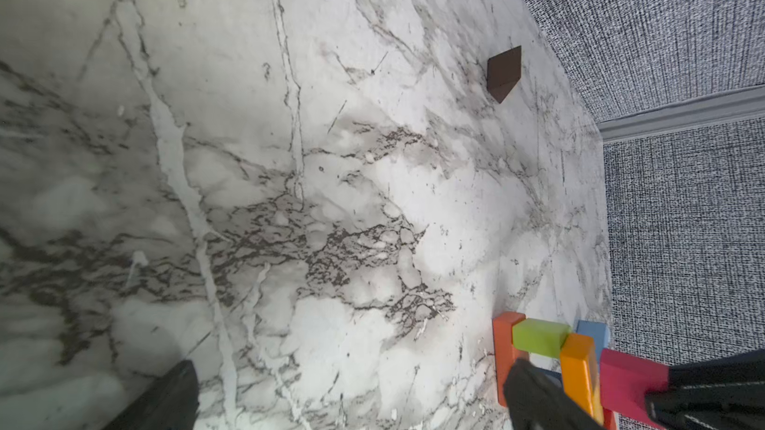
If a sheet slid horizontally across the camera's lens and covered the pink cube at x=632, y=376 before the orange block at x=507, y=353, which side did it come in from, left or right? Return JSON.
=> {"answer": "right"}
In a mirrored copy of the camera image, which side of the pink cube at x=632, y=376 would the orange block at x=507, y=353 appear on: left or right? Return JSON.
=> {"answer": "right"}
